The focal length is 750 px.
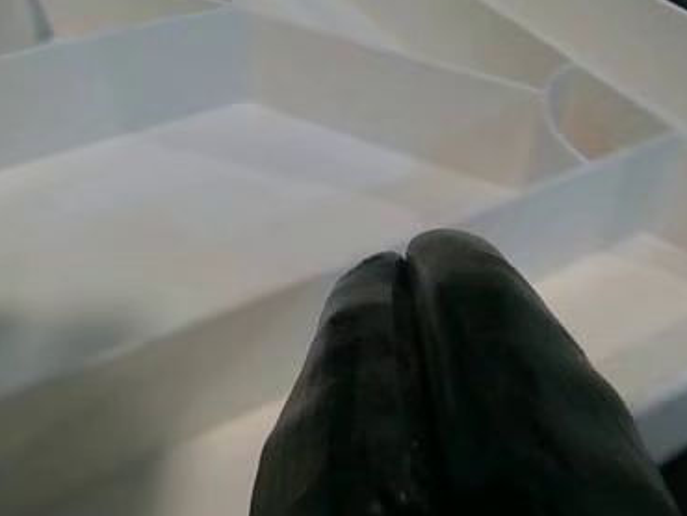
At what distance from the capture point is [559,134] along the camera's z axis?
0.176m

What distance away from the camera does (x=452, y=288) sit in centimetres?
7.6

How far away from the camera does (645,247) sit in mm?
175

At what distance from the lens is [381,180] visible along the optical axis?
0.188 metres

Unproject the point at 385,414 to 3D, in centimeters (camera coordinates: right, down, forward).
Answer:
(0.4, 1.3, 6.5)

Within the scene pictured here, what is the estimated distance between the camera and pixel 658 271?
171 millimetres

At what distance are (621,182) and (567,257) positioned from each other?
0.80 inches

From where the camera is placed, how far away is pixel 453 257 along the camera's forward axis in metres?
0.085

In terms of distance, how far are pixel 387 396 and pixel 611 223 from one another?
4.54 inches

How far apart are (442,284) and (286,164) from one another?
122 millimetres

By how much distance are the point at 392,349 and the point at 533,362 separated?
0.013 meters

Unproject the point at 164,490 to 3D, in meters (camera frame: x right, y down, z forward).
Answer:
(-0.030, 0.038, 0.129)

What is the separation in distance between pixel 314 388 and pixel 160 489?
0.229ft

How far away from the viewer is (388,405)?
0.066 m

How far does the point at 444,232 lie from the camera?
0.097m

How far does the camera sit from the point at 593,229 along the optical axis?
0.529 feet

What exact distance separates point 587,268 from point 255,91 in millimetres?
103

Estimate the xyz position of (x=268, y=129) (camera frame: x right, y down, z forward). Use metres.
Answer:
(-0.021, -0.036, 0.205)
